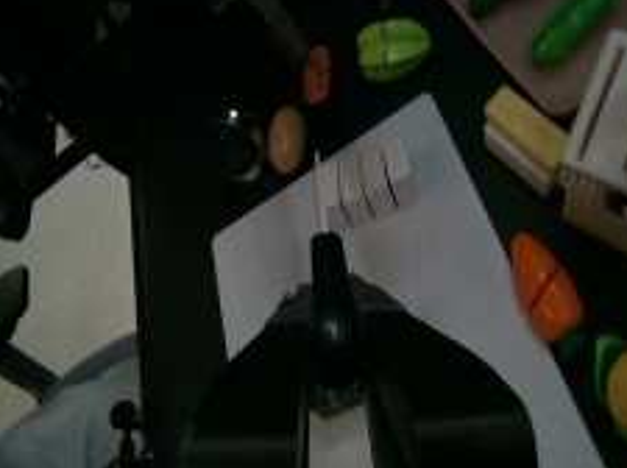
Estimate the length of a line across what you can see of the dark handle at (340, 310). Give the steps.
True size ~ 1.2 cm
Edges: (313, 310), (358, 310)
Apparent size = 358 - 313 = 45 px
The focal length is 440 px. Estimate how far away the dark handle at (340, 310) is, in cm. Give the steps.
Depth = focal length * true size / apparent size = 440 * 1.2 / 45 = 11.7 cm
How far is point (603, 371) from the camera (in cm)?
28.8
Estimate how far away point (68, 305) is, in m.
1.692
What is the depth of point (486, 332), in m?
0.362
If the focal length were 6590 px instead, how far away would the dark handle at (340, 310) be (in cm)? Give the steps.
Depth = focal length * true size / apparent size = 6590 * 1.2 / 45 = 175.7 cm
